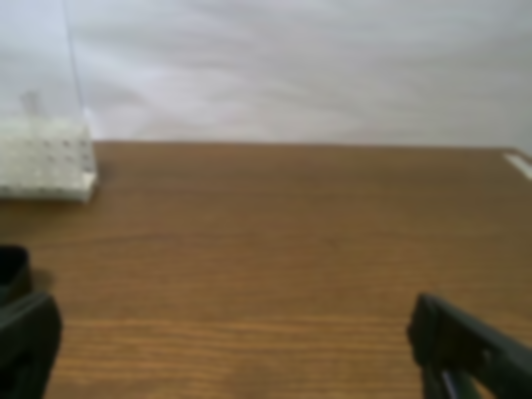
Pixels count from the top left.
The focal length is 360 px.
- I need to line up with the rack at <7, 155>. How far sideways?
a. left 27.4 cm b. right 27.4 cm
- a
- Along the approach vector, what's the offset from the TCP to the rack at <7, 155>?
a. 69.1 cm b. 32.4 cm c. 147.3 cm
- b
